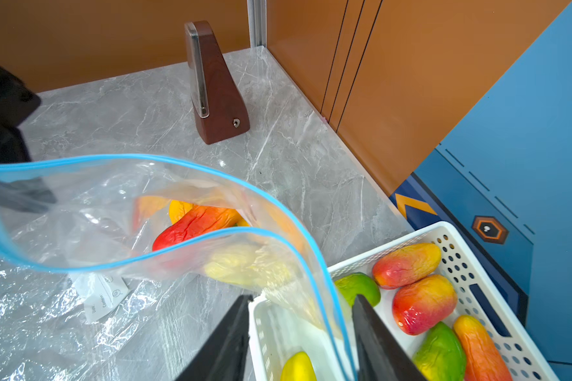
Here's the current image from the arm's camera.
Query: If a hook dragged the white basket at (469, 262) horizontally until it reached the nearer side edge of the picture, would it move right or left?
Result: right
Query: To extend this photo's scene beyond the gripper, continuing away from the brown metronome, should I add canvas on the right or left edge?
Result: right
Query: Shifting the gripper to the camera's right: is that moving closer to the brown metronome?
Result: no
